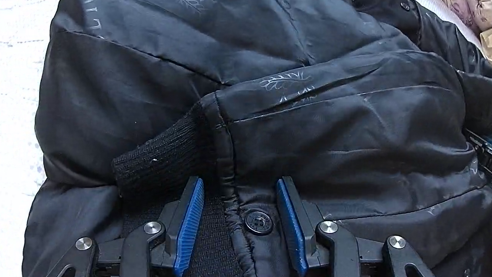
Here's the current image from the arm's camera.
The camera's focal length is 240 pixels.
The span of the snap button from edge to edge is 1.3 centimeters.
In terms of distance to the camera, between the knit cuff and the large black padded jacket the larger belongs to the large black padded jacket.
